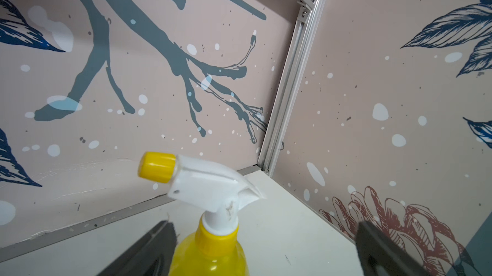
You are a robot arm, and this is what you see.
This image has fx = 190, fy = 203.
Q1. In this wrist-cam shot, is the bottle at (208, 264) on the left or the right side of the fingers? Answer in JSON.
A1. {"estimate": "left"}

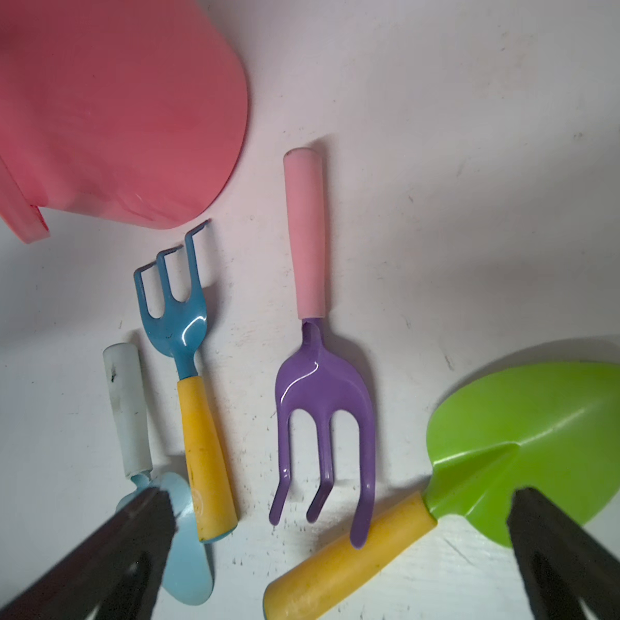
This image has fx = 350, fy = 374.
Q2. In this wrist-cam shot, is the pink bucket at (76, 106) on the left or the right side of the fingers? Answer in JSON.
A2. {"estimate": "left"}

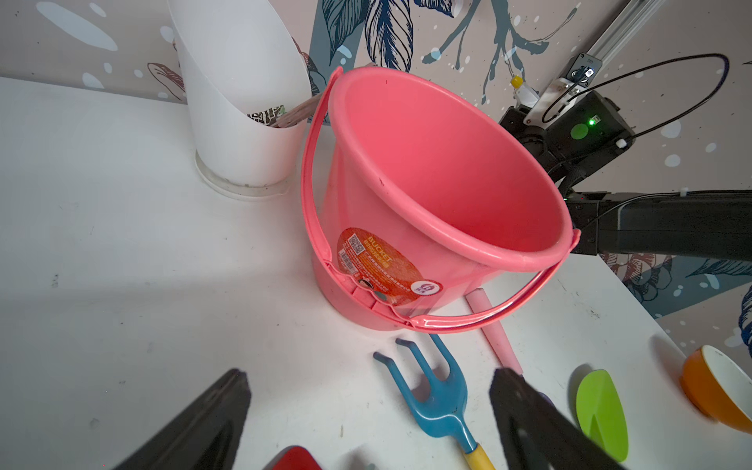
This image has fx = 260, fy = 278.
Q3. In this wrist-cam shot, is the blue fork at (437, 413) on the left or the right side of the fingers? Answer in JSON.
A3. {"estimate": "right"}

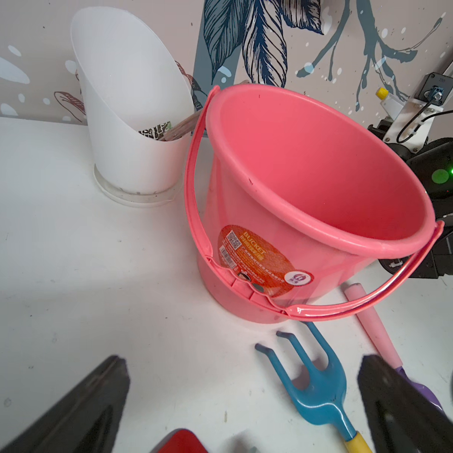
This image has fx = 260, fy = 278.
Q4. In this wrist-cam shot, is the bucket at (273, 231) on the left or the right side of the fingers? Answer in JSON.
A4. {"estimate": "right"}

